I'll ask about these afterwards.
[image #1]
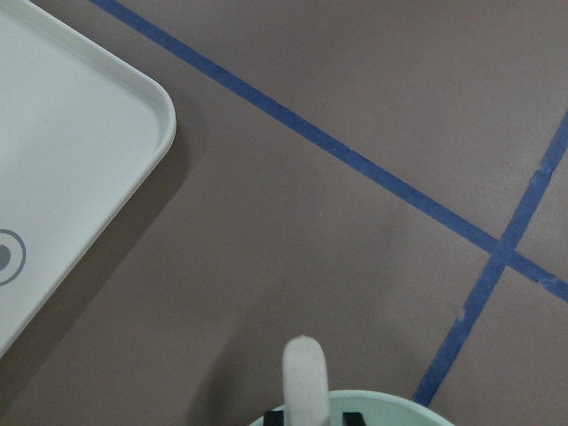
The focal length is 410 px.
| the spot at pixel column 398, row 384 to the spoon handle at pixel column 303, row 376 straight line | 8.0 cm |
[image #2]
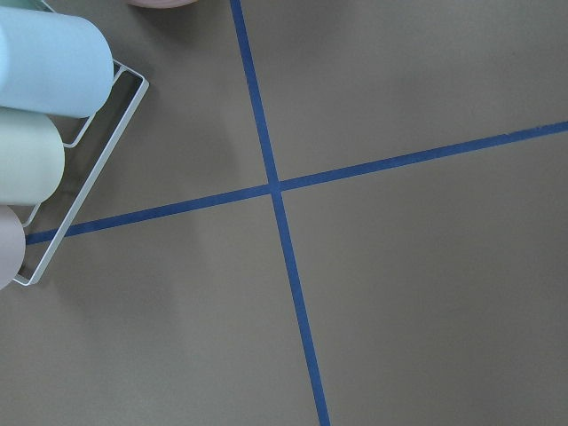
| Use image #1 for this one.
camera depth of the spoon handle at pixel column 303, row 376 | 16.0 cm |
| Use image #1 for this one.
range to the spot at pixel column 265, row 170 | 24.5 cm |
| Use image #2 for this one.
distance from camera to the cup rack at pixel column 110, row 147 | 39.7 cm |
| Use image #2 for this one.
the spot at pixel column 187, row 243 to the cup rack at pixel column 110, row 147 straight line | 11.8 cm |
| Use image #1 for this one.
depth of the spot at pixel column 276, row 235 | 23.5 cm |
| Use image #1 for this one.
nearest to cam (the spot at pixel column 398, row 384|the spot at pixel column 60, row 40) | the spot at pixel column 398, row 384 |
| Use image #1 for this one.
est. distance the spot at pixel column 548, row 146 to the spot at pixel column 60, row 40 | 31.2 cm |
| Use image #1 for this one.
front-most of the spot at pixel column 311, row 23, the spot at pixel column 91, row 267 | the spot at pixel column 91, row 267 |
